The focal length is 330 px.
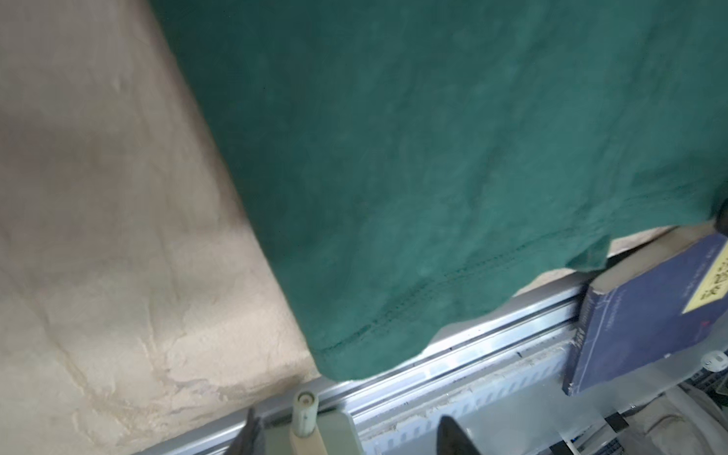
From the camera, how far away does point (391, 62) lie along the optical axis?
7.1 cm

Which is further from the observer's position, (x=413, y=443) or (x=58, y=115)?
(x=413, y=443)

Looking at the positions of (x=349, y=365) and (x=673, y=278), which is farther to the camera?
(x=673, y=278)

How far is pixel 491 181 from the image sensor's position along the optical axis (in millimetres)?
97

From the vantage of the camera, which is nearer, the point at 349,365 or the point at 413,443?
the point at 349,365

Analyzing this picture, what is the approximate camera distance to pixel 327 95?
71 mm

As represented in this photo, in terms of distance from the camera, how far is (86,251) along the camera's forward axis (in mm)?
78

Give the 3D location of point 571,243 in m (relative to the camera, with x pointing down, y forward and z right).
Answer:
(0.006, 0.129, 0.079)

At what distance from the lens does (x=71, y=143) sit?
2.55 inches

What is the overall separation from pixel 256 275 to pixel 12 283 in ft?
0.189

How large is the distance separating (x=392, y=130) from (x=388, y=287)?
51mm

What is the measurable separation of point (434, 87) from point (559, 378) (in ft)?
1.083

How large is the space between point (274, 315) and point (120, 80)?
7.9 centimetres

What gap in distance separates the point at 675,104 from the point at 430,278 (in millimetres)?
93

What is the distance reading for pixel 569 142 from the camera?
9.9 centimetres

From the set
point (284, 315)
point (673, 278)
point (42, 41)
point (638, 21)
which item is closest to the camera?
point (42, 41)

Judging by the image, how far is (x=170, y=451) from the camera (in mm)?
148

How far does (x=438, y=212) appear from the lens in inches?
3.86

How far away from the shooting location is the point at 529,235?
119 millimetres

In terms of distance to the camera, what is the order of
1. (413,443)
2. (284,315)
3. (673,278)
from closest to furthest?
(284,315), (673,278), (413,443)

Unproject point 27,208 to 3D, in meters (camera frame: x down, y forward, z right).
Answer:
(-0.004, 0.068, -0.073)

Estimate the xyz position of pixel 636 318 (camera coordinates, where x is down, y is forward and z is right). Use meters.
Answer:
(0.061, 0.240, 0.195)

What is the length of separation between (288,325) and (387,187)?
2.62 inches
